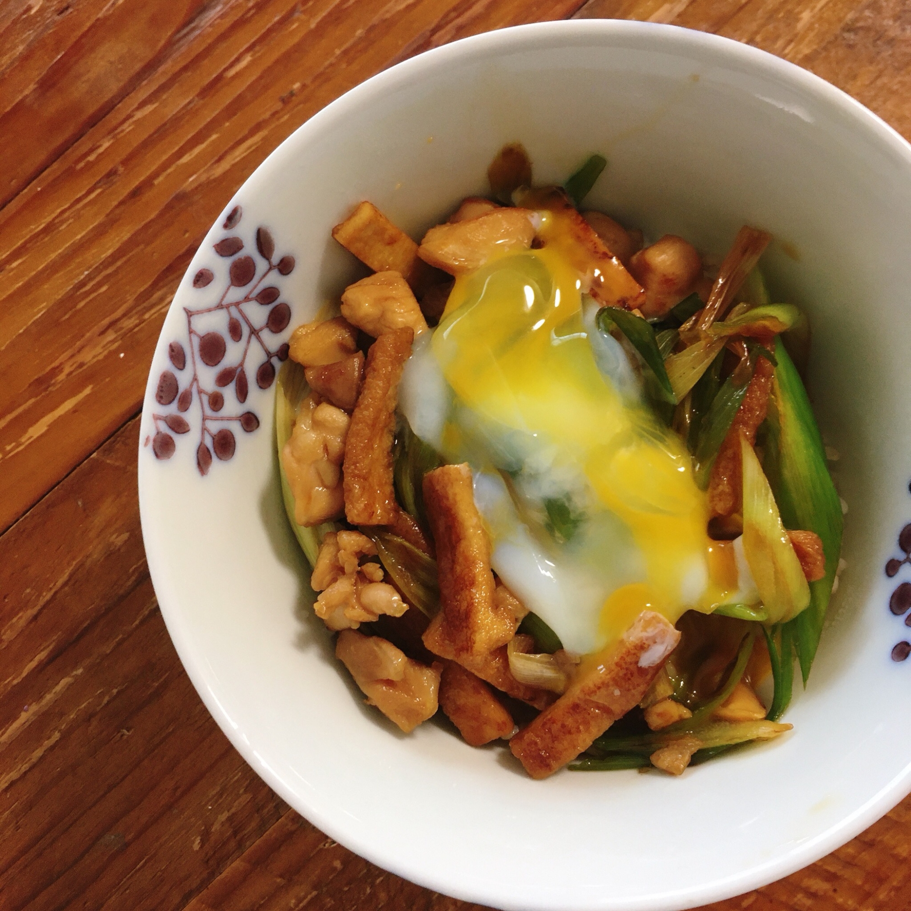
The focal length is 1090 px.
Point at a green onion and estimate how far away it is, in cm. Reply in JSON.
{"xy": [803, 491], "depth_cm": 21.3}
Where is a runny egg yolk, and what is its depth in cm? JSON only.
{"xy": [576, 427], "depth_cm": 20.5}
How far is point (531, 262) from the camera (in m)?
0.213
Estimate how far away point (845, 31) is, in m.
0.238
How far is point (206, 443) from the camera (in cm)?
19.9
